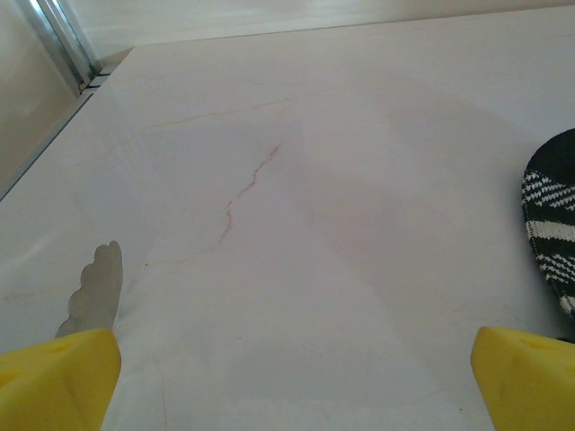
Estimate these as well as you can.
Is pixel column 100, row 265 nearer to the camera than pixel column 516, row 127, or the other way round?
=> pixel column 100, row 265
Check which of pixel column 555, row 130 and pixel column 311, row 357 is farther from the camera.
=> pixel column 555, row 130
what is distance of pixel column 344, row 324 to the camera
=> ~16.9cm
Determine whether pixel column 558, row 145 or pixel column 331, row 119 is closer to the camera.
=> pixel column 558, row 145
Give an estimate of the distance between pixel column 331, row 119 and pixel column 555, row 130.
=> ~15.8cm
